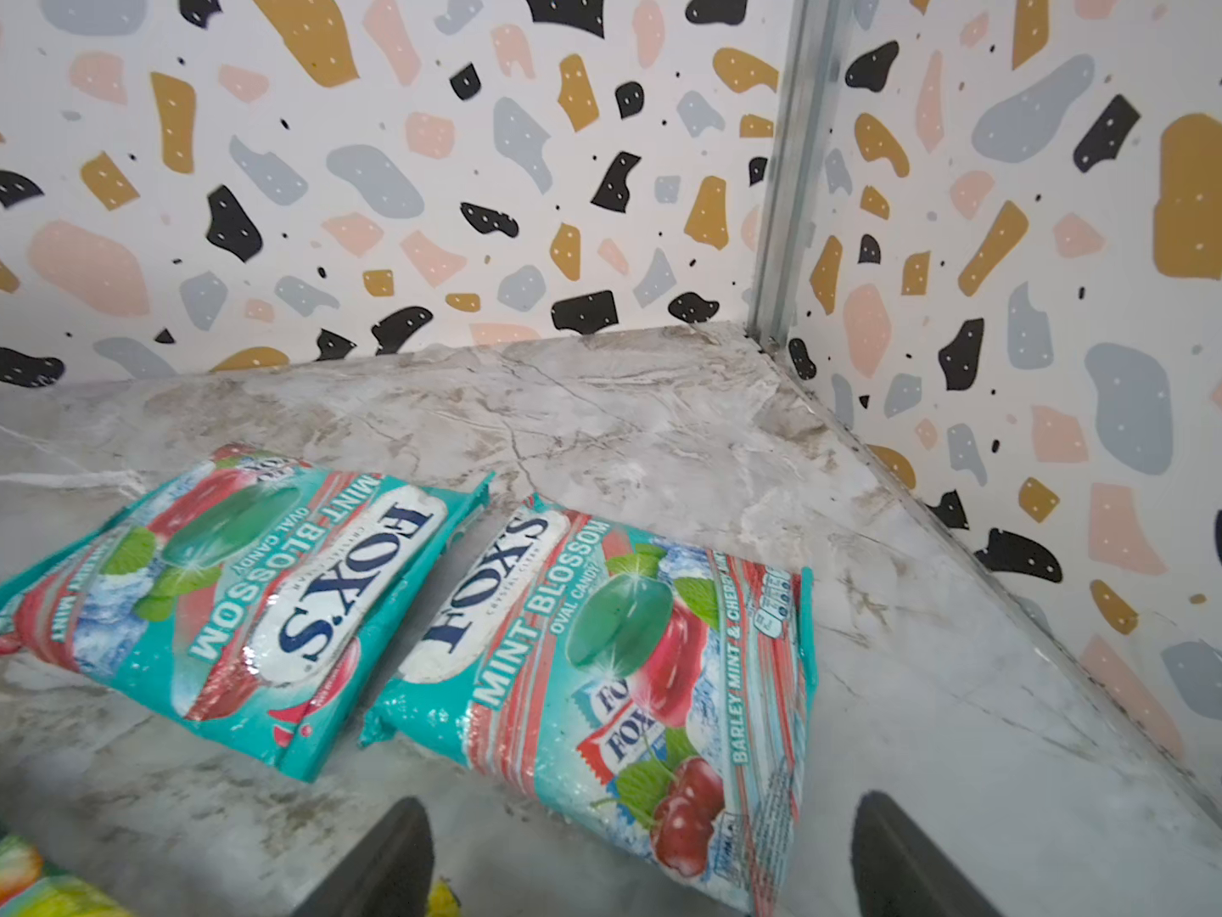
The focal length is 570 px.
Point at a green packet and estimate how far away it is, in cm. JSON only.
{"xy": [228, 603], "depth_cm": 20.4}
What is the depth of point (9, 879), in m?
0.146
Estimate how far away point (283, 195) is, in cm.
38.5
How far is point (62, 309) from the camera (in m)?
0.385
